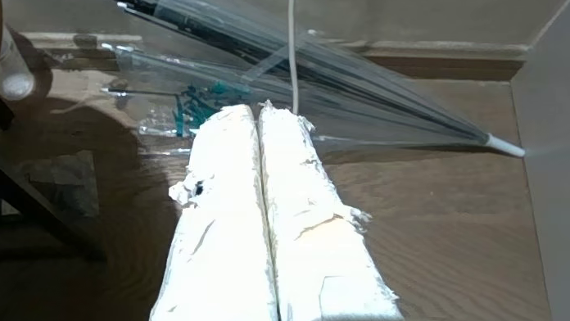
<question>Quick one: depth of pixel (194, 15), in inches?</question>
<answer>25.1 inches</answer>
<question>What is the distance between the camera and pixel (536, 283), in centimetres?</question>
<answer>75.7 centimetres</answer>
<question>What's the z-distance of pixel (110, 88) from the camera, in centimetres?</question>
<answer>80.6 centimetres</answer>
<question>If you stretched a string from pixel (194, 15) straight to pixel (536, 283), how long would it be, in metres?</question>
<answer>0.571 metres</answer>
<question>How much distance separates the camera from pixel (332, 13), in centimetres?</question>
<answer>74.3 centimetres</answer>
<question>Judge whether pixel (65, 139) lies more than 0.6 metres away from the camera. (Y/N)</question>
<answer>Y</answer>
